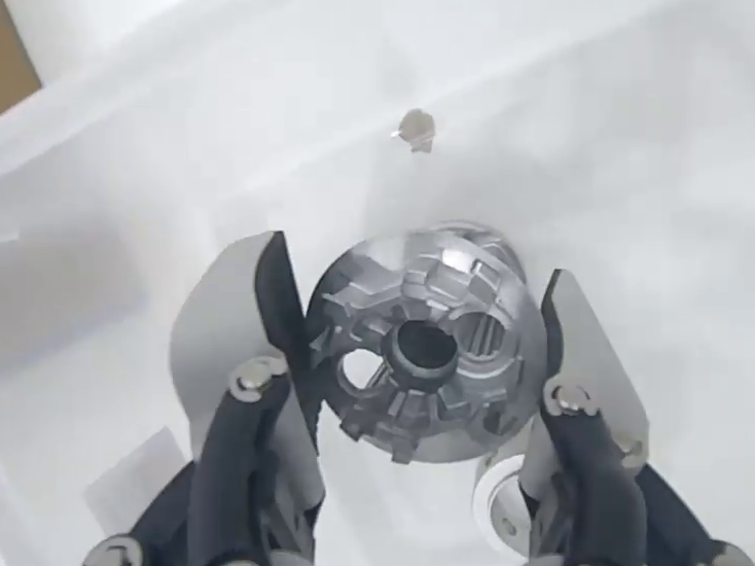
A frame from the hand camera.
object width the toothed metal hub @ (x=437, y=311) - 0.05 meters.
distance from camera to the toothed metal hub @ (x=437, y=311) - 0.11 meters.
